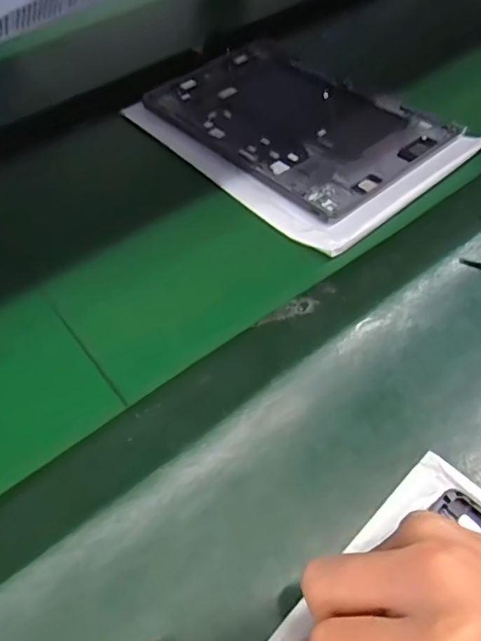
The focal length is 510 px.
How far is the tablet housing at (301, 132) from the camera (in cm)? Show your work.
Endpoints: (142, 99), (461, 132)
Physical size ≈ 30.0 cm
Size in the image = sqrt((461 - 142)^2 + (132 - 99)^2) = 321 px
Depth = focal length * physical size / size in the image = 510 * 30.0 / 321 = 47.7 cm
